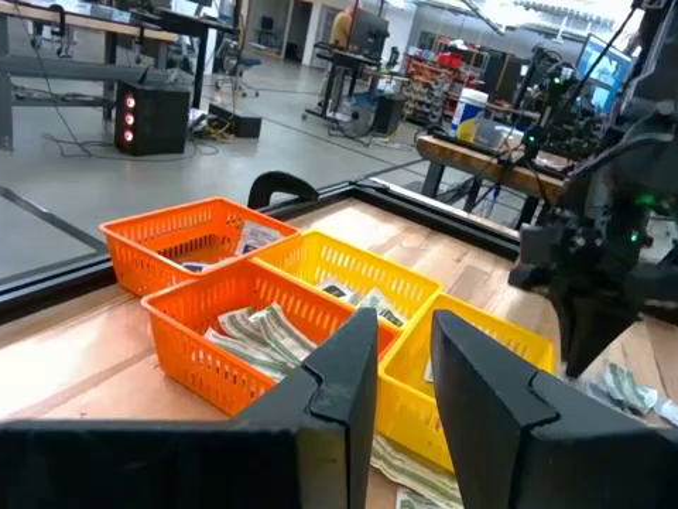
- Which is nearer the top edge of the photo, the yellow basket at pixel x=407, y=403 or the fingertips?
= the fingertips
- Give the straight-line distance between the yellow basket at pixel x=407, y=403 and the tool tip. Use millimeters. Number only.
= 204
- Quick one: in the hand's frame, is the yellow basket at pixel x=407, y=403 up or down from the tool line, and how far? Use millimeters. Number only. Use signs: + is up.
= -136
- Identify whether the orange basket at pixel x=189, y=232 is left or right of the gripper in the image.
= left
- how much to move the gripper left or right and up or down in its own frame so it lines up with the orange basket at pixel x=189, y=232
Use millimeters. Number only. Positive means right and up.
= -196, -84
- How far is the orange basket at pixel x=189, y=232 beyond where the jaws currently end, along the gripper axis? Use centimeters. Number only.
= 36.3
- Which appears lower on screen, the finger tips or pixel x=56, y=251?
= the finger tips
